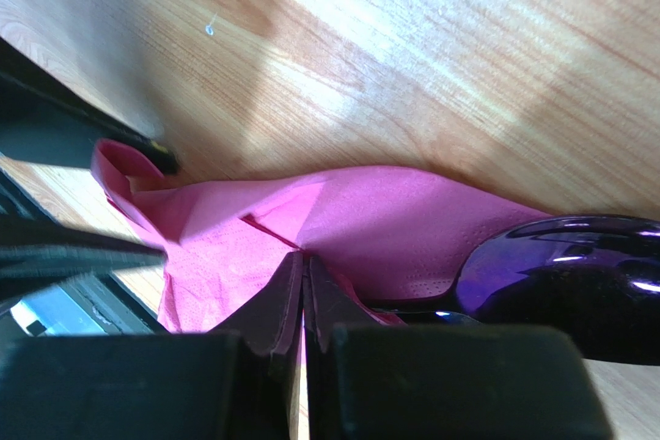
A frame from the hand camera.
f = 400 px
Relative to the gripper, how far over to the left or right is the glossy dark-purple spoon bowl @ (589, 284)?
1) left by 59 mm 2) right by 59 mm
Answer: 2
